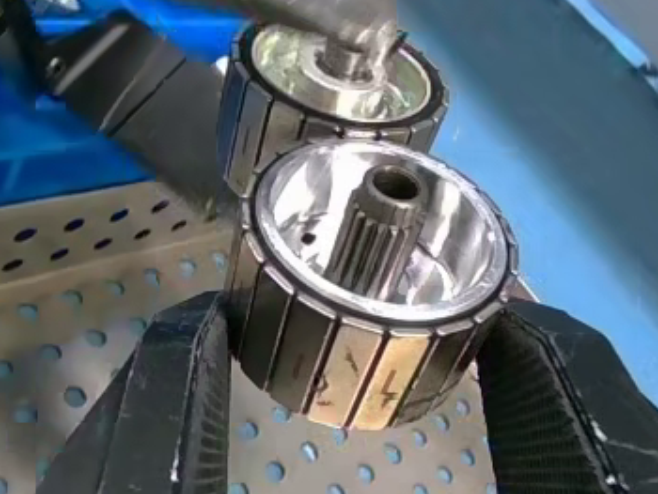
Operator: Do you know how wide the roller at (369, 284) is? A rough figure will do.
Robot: ~3 centimetres
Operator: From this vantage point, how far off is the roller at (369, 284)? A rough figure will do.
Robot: ~9 centimetres
